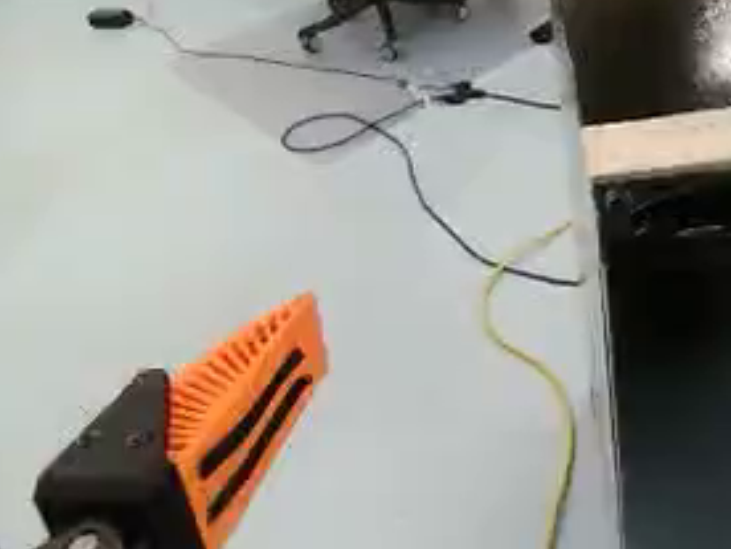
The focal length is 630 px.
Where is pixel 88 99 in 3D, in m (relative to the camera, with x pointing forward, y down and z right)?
(2.590, -0.638, -0.943)

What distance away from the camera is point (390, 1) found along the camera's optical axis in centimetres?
266.4

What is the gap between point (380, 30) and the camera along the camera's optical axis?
97.84 inches

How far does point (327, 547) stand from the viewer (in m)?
1.09

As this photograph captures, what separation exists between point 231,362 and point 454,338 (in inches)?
44.92

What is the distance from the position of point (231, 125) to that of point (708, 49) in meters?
1.93

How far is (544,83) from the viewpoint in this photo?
189.9 centimetres

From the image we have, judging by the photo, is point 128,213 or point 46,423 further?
point 128,213

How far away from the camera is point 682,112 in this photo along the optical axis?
33.9 cm

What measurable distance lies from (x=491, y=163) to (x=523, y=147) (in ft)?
0.34

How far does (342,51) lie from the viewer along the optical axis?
241.0 cm

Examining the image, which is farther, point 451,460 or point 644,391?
point 451,460

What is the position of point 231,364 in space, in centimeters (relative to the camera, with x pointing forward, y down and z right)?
(16.6, 2.0, -2.8)

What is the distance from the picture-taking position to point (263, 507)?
46.36 inches

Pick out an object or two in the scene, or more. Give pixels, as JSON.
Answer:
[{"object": "yellow cord", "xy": [557, 497]}]

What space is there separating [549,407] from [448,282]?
0.39 m

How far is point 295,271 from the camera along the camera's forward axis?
1.57m

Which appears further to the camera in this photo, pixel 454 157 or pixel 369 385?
pixel 454 157
